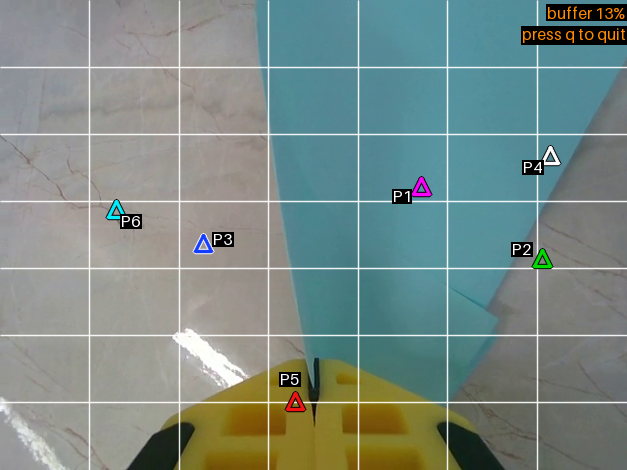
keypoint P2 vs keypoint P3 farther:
keypoint P3
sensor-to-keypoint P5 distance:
2.7 in
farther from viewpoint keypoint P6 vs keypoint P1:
keypoint P6
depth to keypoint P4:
3.6 in
